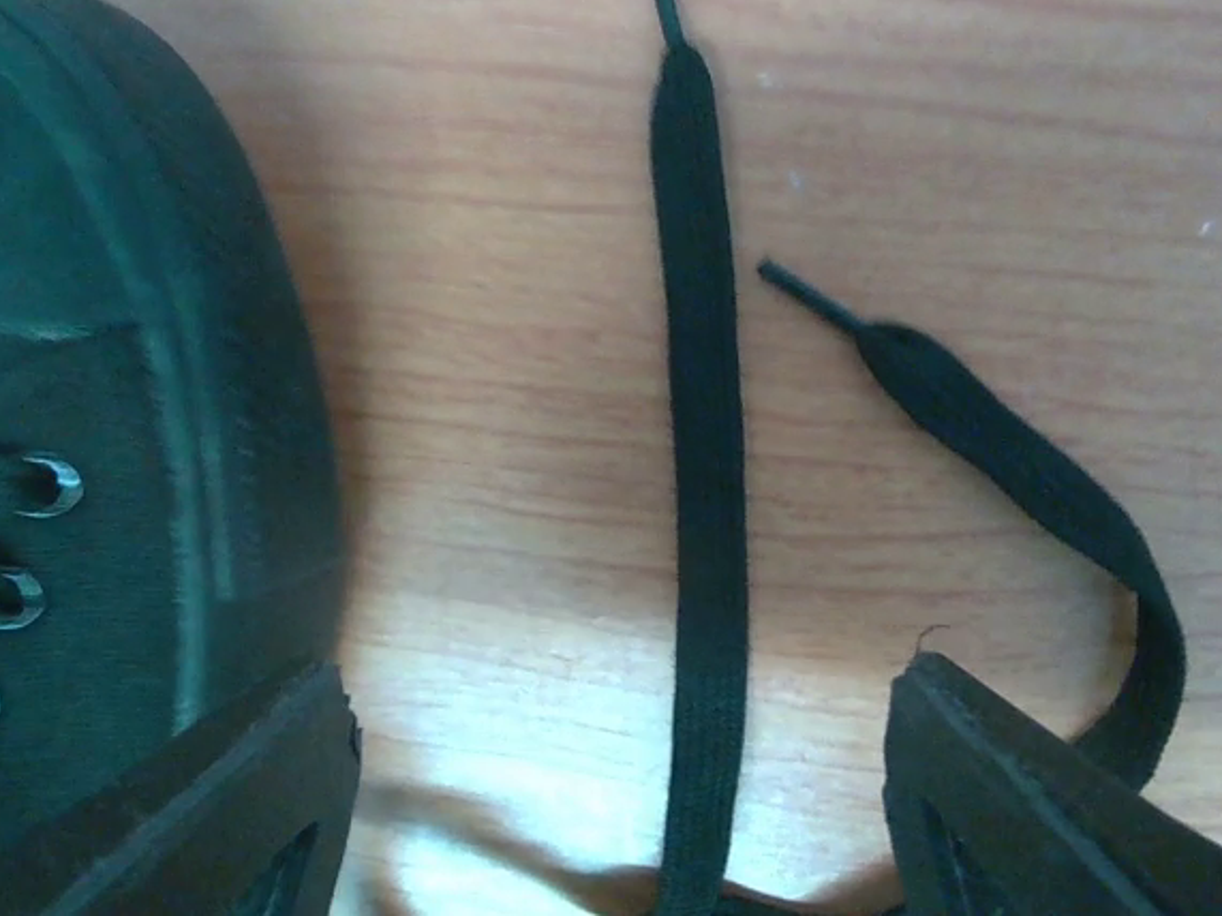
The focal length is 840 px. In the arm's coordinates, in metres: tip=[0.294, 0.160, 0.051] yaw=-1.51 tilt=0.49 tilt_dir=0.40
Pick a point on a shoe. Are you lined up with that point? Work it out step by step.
Shoe: pixel (133, 525)
Spot straight below the gripper: (663, 616)
Offset right in the picture ≈ -0.067 m
Offset up in the picture ≈ 0.017 m
Picture right, in the arm's axes = (cos(yaw), sin(yaw)) = (cos(-1.51), sin(-1.51)) = (0.061, -0.998)
Picture up, in the arm's axes = (-sin(yaw), cos(yaw)) = (0.998, 0.061)
Move = offset right * picture right + offset up * picture up = -0.067 * (0.061, -0.998) + 0.017 * (0.998, 0.061) = (0.013, 0.068) m
Goal = tip + move = (0.294, 0.160) + (0.013, 0.068) = (0.307, 0.228) m
Length of the move = sqrt(0.013^2 + 0.068^2) = 0.069 m
Lined up (within 0.02 m)? 0.069 >= 0.02, so no
